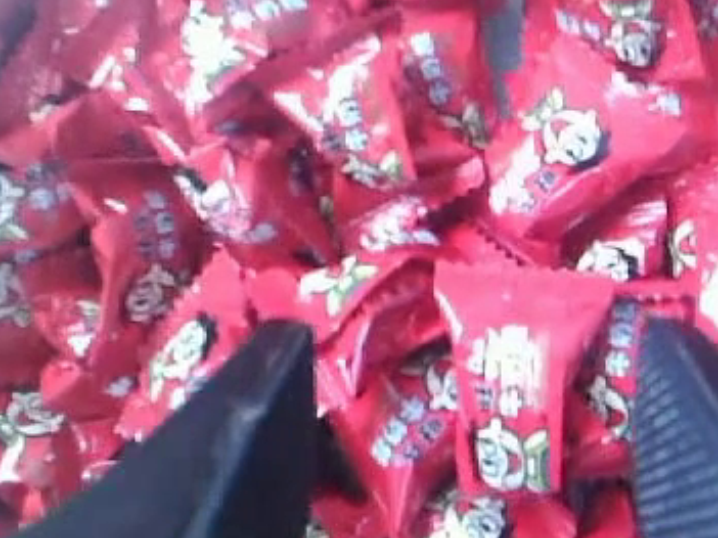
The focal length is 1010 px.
Question: What's the sideways correction so the jaws line up with the red candy at <522, 322>? Report lengths in mm.
Answer: right: 8

Question: How far does the hand need to go straight ahead to be even with the red candy at <522, 322>? Report lengths in mm.
Answer: 45

